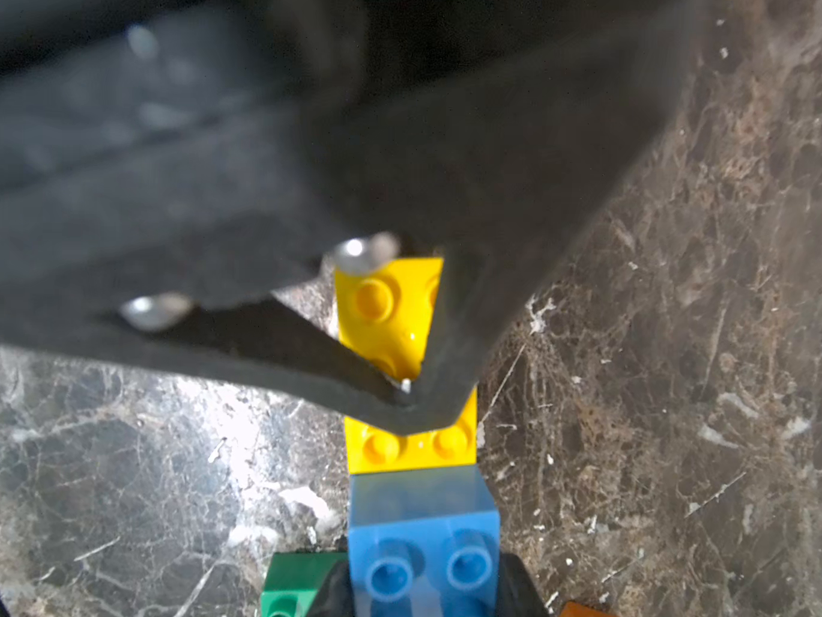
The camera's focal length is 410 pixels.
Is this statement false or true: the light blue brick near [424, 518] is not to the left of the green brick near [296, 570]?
true
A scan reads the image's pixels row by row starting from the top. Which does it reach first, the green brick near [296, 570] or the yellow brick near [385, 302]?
the yellow brick
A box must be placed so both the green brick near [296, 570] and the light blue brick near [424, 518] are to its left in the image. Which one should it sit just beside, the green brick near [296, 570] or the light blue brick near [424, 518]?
the light blue brick
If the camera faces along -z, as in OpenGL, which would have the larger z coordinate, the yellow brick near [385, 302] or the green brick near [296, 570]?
the yellow brick
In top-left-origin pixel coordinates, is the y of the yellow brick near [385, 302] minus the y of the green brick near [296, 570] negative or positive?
negative
